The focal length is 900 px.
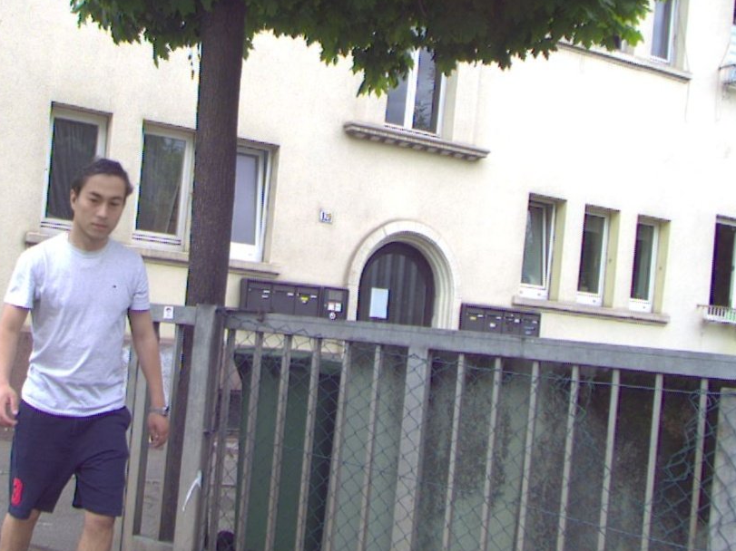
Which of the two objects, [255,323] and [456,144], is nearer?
[255,323]

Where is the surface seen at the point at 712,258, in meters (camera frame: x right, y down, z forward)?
(4.37, -0.18, 12.12)

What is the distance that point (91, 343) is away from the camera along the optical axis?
3157mm

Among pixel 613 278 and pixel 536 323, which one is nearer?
pixel 536 323

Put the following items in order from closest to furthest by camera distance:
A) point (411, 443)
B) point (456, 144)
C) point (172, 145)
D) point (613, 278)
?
point (411, 443) < point (172, 145) < point (456, 144) < point (613, 278)

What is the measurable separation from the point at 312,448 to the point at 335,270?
17.6 feet

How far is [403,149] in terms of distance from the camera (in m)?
9.63

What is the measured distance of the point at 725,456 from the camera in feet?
9.66

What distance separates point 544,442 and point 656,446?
381 mm

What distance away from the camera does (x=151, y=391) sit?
10.9ft

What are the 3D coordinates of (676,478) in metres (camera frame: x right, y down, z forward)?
(1.03, 0.66, 3.13)

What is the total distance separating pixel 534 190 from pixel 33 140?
566 centimetres

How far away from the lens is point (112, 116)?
26.5ft

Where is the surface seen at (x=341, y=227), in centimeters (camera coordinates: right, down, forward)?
(-29, -47, 928)

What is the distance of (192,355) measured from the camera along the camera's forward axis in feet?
13.3

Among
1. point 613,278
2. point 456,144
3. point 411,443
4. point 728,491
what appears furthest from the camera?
point 613,278

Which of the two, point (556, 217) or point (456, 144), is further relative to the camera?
point (556, 217)

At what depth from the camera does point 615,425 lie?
327 centimetres

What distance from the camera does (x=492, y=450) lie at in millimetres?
3422

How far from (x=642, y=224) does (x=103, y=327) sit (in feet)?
31.6

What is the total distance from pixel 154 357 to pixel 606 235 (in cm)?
895

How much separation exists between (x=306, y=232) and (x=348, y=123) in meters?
1.17

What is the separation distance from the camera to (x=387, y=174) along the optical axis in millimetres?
9576
